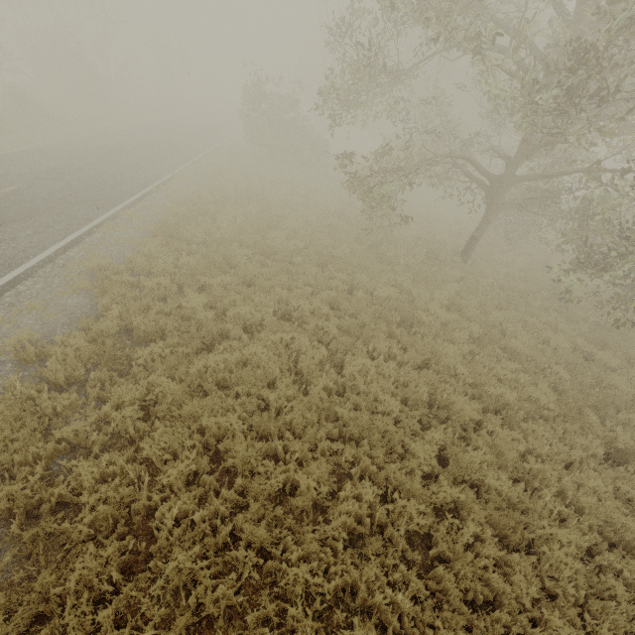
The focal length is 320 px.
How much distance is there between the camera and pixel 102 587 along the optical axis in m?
3.61

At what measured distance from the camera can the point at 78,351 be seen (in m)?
5.74

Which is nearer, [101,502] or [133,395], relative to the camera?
[101,502]

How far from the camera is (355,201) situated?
61.9 feet

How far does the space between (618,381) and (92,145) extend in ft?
87.1

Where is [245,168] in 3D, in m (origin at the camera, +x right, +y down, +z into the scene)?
(-4.88, -10.13, 21.53)

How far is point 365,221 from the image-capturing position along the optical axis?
1648cm

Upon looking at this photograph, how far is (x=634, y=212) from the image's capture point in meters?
11.7

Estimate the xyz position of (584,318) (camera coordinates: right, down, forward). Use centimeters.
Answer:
(995, 6, 1181)

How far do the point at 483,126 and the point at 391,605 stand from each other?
106ft

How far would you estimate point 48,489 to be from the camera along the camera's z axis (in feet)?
14.5

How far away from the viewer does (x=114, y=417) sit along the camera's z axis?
5.23 meters

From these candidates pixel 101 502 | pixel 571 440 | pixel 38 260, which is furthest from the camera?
pixel 38 260

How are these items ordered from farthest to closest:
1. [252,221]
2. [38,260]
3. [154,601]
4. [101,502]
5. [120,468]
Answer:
[252,221], [38,260], [120,468], [101,502], [154,601]

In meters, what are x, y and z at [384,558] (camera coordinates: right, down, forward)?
(0.94, 3.39, 4.47)

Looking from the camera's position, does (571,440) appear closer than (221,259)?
Yes

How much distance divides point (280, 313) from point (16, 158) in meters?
16.0

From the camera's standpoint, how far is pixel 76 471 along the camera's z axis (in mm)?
4484

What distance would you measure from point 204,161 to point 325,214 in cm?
1129

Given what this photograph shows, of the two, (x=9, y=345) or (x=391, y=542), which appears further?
(x=9, y=345)

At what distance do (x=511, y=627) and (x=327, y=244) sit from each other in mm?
11653

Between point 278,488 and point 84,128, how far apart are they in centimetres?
2981

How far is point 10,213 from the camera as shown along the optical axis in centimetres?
1018
